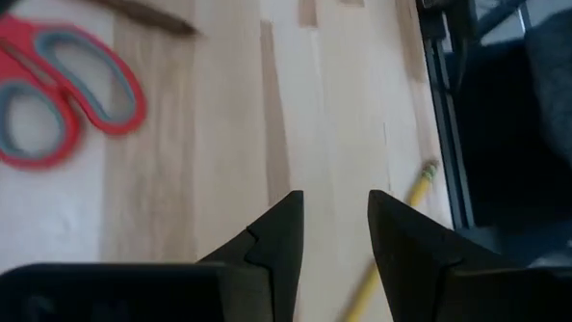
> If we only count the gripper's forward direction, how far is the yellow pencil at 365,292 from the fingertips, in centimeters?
6.1 cm
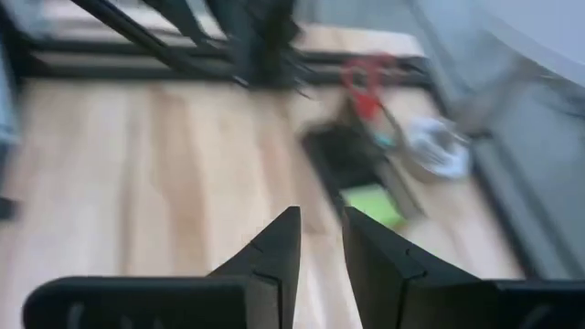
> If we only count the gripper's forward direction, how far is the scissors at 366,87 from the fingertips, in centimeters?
36.6 cm
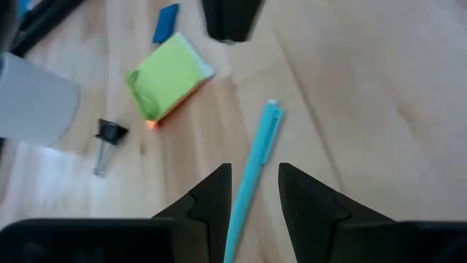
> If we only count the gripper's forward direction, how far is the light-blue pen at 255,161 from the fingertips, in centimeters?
4.3 cm
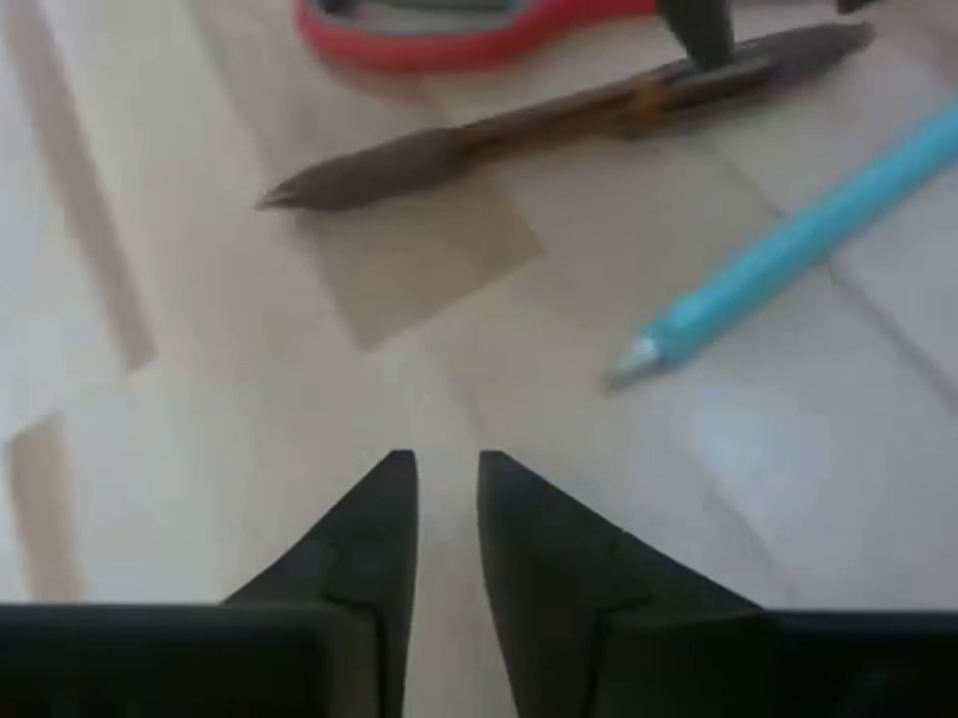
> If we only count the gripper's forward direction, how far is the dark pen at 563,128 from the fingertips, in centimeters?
6.7 cm
